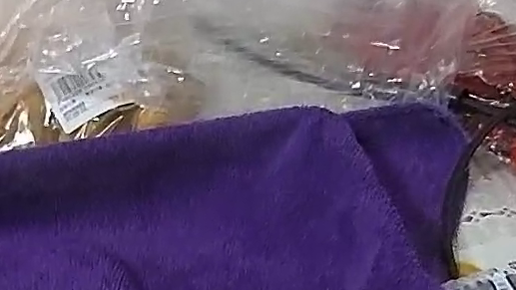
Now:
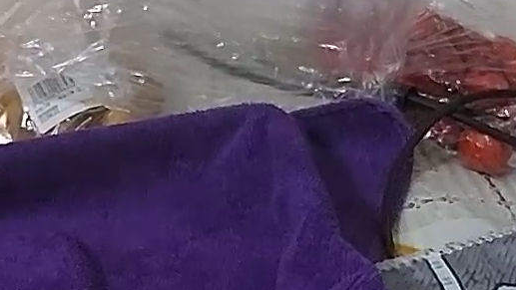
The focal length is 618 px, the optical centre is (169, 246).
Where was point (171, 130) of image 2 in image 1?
[217, 134]
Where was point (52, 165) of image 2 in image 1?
[87, 173]
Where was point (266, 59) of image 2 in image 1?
[314, 56]
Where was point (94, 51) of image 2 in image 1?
[128, 45]
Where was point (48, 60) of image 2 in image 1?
[76, 54]
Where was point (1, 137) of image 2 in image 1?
[22, 136]
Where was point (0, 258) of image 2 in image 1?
[31, 275]
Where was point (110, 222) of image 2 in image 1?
[151, 235]
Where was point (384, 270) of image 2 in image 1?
out of view
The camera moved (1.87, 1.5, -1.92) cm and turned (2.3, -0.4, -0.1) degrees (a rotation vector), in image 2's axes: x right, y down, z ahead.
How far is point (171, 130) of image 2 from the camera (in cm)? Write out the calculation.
In image 1: (217, 134)
Lens distortion: small
With the camera's turn undone = (217, 134) rotated by (-2.3, 0.4, 0.1) degrees = (221, 159)
Parallax in x = 221 − 171 = 50 px
Pixels from centre = 221 − 169 = 52 px
Depth = (focal length × move right − pixels from centre × move ahead) / parallax = (618 × 1.87 − 52 × (-1.92)) / 50 = (1155.66 − (-99.84)) / 50 = 1255.5 / 50 = 25.1 cm
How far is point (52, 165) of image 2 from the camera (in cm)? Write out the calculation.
In image 1: (87, 173)
Lens distortion: small
With the camera's turn undone = (87, 173) rotated by (-2.3, 0.4, 0.1) degrees = (92, 198)
Parallax in x = 92 − 52 = 40 px
Pixels from centre = 92 − 169 = -77 px
Depth = (focal length × move right − pixels from centre × move ahead) / parallax = (618 × 1.87 − (-77) × (-1.92)) / 40 = (1155.66 − 147.84) / 40 = 1007.82 / 40 = 25.2 cm
